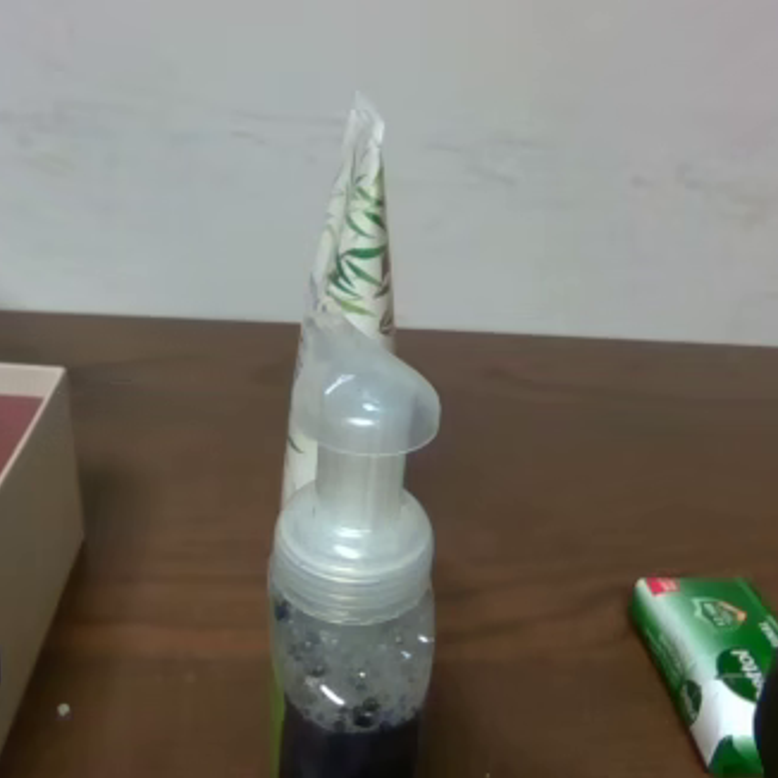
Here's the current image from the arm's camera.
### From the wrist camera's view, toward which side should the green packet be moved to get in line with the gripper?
left

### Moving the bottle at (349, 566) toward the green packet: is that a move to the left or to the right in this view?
right

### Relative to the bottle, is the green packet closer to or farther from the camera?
farther

